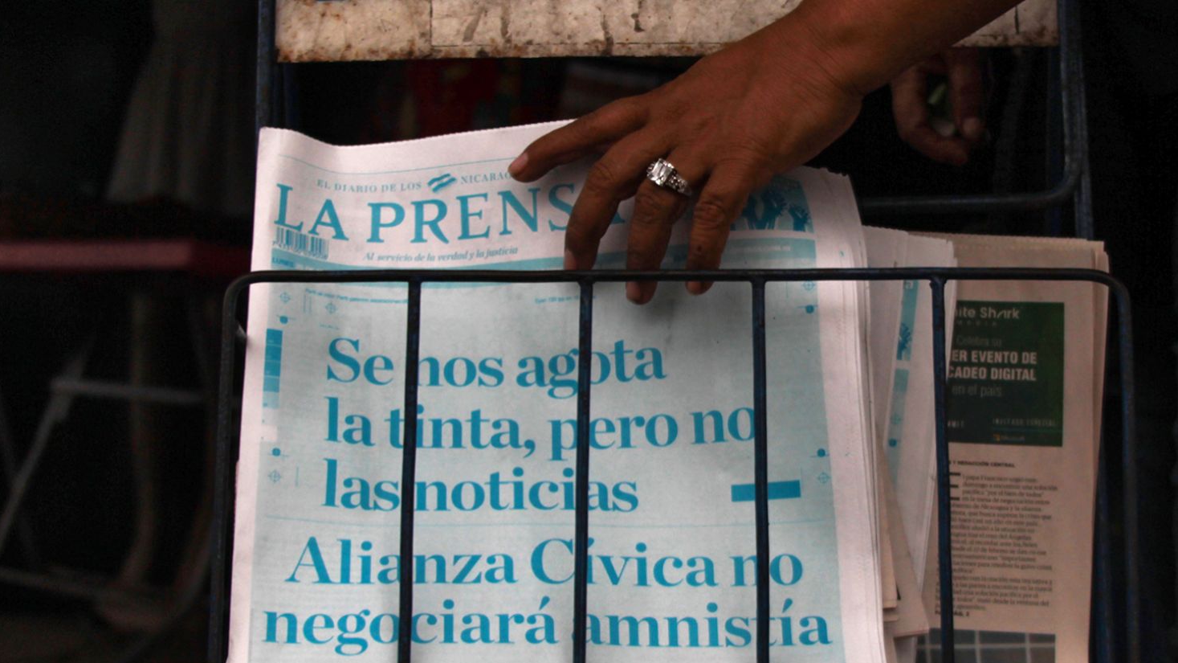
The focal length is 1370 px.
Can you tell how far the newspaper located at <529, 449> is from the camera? 66.5 cm.
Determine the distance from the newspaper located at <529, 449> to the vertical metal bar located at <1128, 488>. 28.8 cm.
